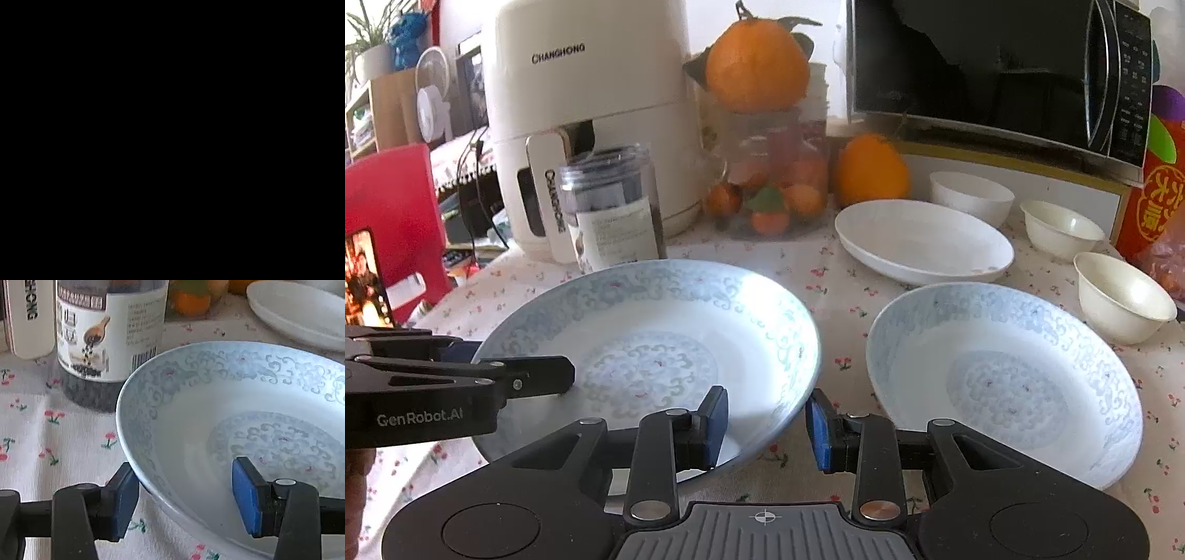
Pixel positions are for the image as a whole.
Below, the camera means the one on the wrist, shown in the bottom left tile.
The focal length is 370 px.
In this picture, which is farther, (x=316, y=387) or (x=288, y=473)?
(x=316, y=387)

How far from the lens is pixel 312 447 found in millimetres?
202

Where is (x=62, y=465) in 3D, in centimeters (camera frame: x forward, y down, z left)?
(21.0, 2.7, 6.4)

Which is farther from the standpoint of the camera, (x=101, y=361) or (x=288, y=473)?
(x=101, y=361)

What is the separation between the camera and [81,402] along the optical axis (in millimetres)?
252

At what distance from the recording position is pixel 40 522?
9.4 centimetres

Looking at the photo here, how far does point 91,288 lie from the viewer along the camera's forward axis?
0.647 ft

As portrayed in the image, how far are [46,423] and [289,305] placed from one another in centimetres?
35.5

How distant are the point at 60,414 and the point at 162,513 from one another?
10.6 cm

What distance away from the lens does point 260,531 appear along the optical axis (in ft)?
0.353

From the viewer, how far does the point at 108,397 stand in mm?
246

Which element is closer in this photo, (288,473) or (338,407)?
(288,473)

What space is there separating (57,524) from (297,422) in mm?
171

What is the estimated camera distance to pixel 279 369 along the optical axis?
0.236m

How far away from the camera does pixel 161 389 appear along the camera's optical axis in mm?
205

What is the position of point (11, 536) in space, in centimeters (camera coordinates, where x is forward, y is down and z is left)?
(7.9, 2.8, 3.8)

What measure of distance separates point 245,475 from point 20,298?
0.582 ft

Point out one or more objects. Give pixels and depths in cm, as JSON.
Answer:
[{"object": "dark-filled jar", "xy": [109, 313], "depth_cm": 20.7}, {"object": "large blue-patterned plate", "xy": [268, 422], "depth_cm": 21.5}]
